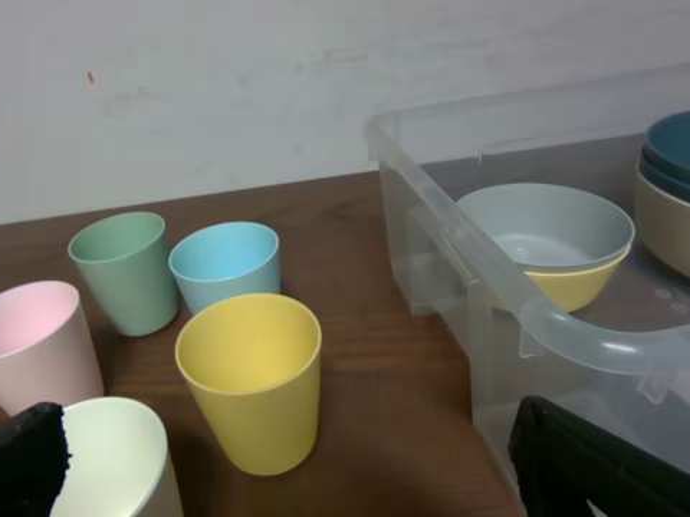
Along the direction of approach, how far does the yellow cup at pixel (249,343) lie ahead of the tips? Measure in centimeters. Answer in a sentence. The approach-axis offset between the TCP and the yellow cup at pixel (249,343) is 16.2 centimeters.
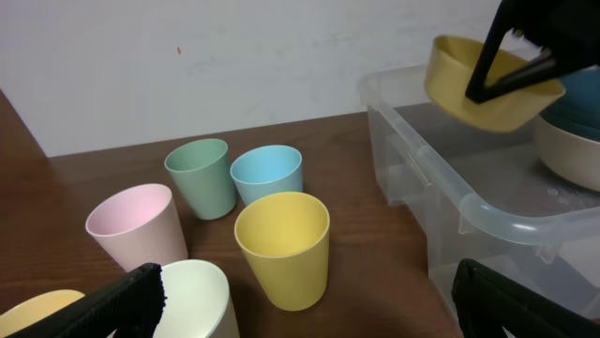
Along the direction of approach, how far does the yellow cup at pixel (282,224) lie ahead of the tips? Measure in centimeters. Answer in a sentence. The approach-axis offset between the TCP and the yellow cup at pixel (282,224) is 16.2 centimeters.
